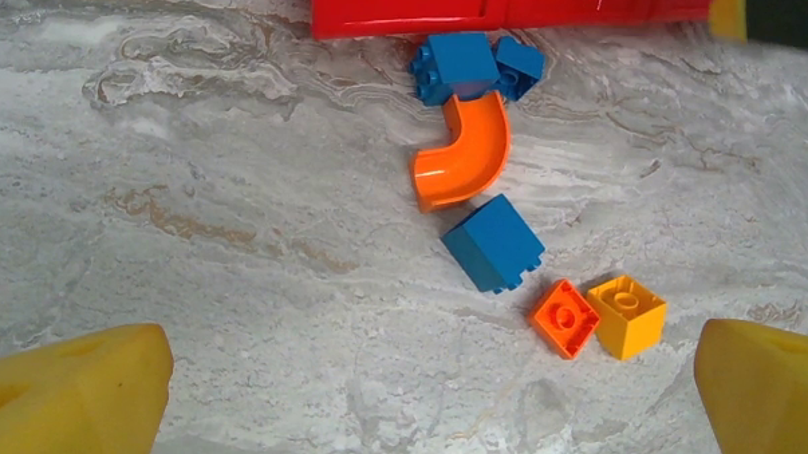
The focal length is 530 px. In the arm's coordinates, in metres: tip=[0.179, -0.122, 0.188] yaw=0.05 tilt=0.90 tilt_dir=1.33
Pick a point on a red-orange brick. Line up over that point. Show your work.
Red-orange brick: at (567, 315)
Where the gripper would land: (301, 369)
Error right in the picture ≈ 0.145 m
Error up in the picture ≈ 0.029 m
Picture right, in the arm's axes = (cos(yaw), sin(yaw)) = (cos(0.05), sin(0.05)) = (0.999, 0.050)
Picture up, in the arm's axes = (-sin(yaw), cos(yaw)) = (-0.050, 0.999)
Move = error right × picture right + error up × picture up = 0.145 × (0.999, 0.050) + 0.029 × (-0.050, 0.999) = (0.143, 0.036) m
New position = tip + move = (0.179, -0.122) + (0.143, 0.036) = (0.322, -0.086) m
Length of the move = √(0.143² + 0.036²) = 0.147 m
Lined up already (within 0.02 m)? 0.147 ≥ 0.02, so no
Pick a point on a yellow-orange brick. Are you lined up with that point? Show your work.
Yellow-orange brick: at (627, 315)
Where the gripper would land: (301, 369)
Error right in the picture ≈ 0.177 m
Error up in the picture ≈ 0.029 m
Picture right, in the arm's axes = (cos(yaw), sin(yaw)) = (cos(0.05), sin(0.05)) = (0.999, 0.050)
Picture up, in the arm's axes = (-sin(yaw), cos(yaw)) = (-0.050, 0.999)
Move = error right × picture right + error up × picture up = 0.177 × (0.999, 0.050) + 0.029 × (-0.050, 0.999) = (0.175, 0.038) m
New position = tip + move = (0.179, -0.122) + (0.175, 0.038) = (0.354, -0.084) m
Length of the move = √(0.175² + 0.038²) = 0.179 m
Lined up (within 0.02 m)? 0.179 ≥ 0.02, so no
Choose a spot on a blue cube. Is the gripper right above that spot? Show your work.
Blue cube: at (496, 241)
Where the gripper would land: (301, 369)
Error right in the picture ≈ 0.090 m
Error up in the picture ≈ 0.062 m
Picture right, in the arm's axes = (cos(yaw), sin(yaw)) = (cos(0.05), sin(0.05)) = (0.999, 0.050)
Picture up, in the arm's axes = (-sin(yaw), cos(yaw)) = (-0.050, 0.999)
Move = error right × picture right + error up × picture up = 0.090 × (0.999, 0.050) + 0.062 × (-0.050, 0.999) = (0.087, 0.066) m
New position = tip + move = (0.179, -0.122) + (0.087, 0.066) = (0.266, -0.056) m
Length of the move = √(0.087² + 0.066²) = 0.109 m
Lined up (within 0.02 m)? 0.109 ≥ 0.02, so no
